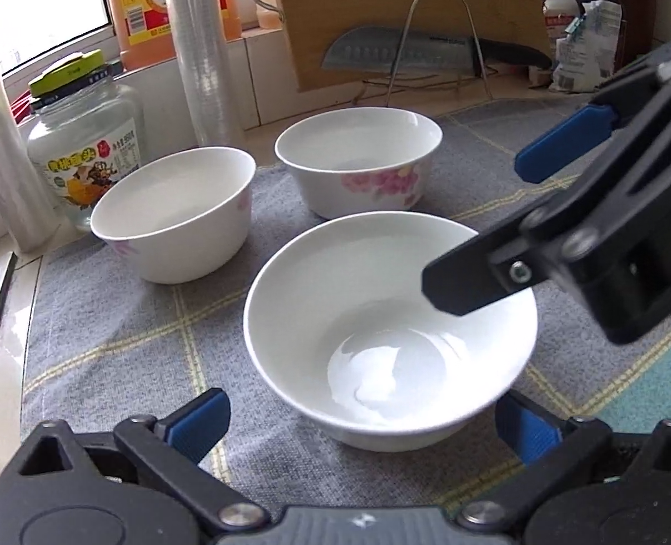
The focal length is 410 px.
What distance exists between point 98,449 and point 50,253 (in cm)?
31.1

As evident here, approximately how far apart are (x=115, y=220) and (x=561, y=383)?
27.8cm

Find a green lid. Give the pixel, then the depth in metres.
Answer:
(68, 74), 0.249 metres

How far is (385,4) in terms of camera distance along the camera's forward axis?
35.5cm

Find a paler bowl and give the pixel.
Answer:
(174, 219)

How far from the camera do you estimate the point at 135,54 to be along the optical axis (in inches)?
14.02

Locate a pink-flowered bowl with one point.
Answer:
(360, 161)

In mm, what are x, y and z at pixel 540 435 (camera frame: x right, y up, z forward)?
(55, -44, 95)

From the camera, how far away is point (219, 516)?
0.058m

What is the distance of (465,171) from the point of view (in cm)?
32.2

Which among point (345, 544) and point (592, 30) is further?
point (592, 30)

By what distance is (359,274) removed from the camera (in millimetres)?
186

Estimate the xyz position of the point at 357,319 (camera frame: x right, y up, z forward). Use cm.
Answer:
(1.0, -2.1, 18.5)

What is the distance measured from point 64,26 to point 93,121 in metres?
0.279

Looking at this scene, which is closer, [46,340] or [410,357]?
[410,357]

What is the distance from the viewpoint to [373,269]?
0.186m

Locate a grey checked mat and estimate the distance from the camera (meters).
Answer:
(107, 322), 0.231 meters

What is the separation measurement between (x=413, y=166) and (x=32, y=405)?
26.7 cm

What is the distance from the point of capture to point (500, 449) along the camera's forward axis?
145 millimetres

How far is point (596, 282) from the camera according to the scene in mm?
61

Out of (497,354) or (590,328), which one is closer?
(497,354)
